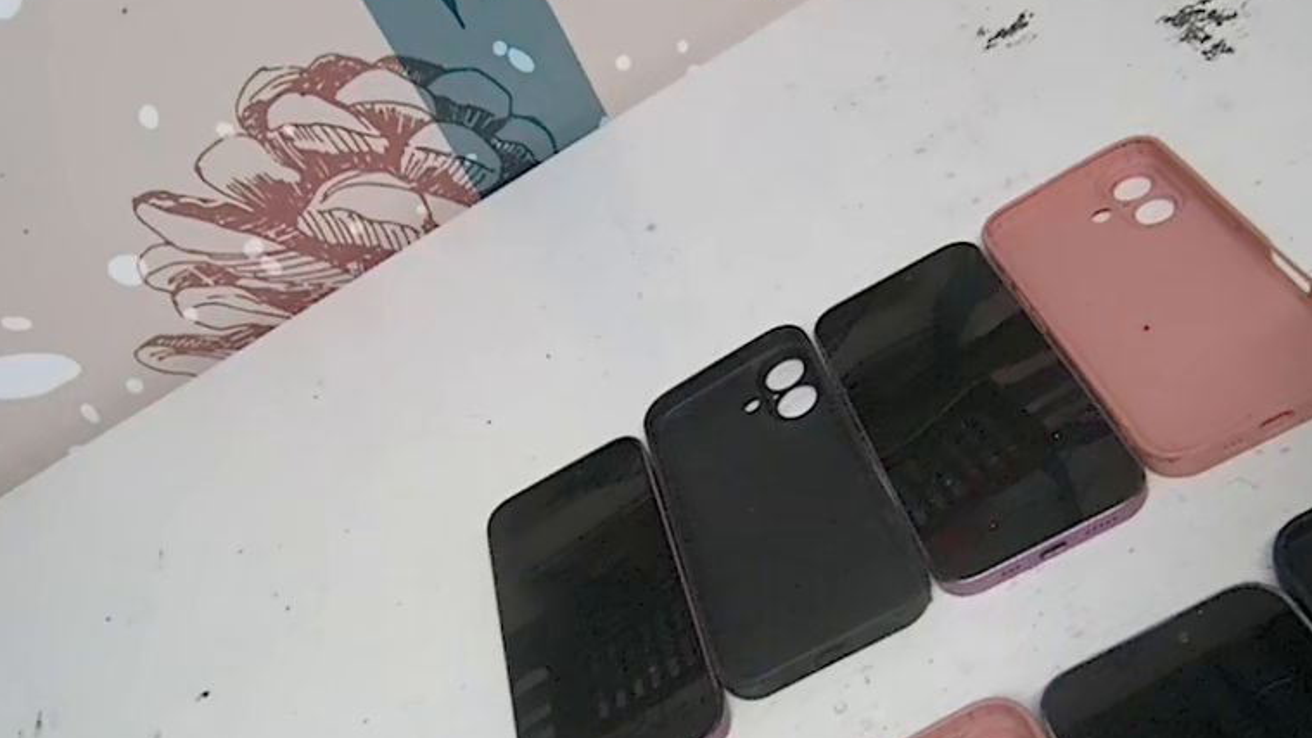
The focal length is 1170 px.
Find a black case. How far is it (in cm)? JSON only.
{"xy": [778, 508], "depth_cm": 41.4}
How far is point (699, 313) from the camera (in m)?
0.517
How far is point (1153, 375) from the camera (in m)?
0.387
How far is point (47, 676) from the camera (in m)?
0.550
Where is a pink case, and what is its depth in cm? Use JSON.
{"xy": [1172, 305], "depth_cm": 40.3}
